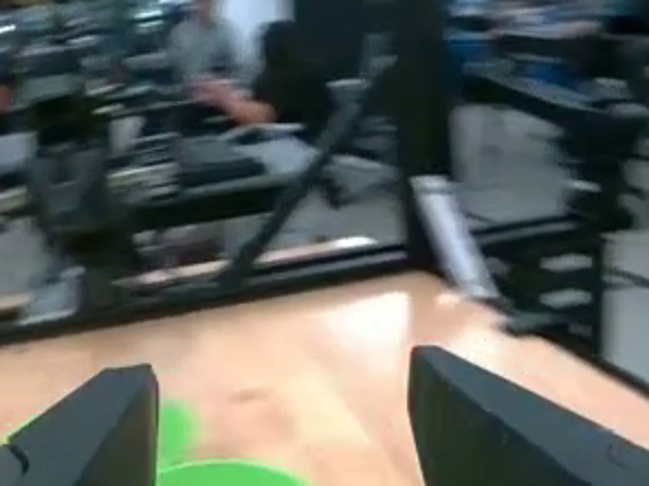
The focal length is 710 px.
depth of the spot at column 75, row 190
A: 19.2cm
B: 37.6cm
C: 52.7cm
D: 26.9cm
C
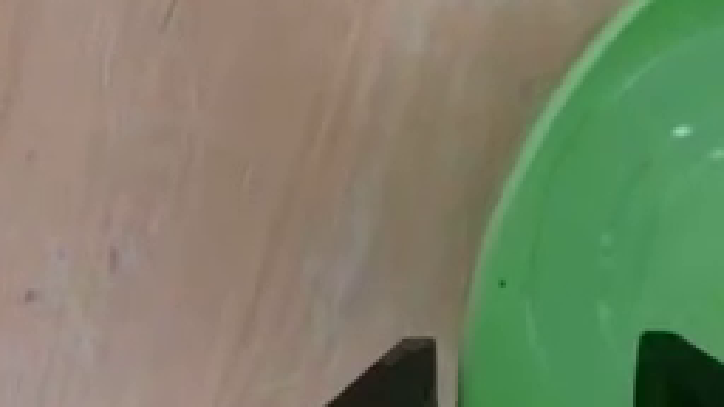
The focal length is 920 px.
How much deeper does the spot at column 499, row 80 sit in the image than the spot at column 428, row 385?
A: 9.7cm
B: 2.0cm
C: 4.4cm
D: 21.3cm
C
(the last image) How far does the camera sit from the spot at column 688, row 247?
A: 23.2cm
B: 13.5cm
B
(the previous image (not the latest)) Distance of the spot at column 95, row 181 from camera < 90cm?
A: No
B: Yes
B
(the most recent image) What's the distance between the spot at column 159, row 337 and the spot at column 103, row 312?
0.9cm
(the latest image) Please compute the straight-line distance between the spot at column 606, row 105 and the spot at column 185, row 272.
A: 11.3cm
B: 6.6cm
B
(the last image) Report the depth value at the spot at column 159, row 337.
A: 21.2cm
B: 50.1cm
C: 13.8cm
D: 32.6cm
C
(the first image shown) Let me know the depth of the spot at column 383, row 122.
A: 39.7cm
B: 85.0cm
B
